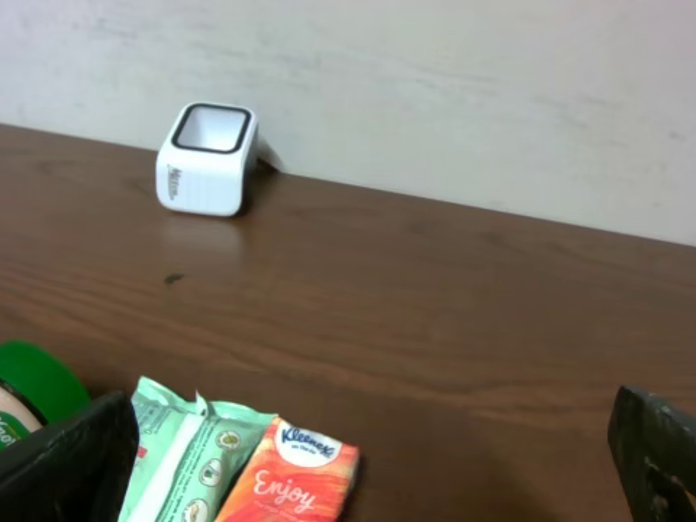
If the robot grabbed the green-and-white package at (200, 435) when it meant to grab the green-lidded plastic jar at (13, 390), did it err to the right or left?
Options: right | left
right
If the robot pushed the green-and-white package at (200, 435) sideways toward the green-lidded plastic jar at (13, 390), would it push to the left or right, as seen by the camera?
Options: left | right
left
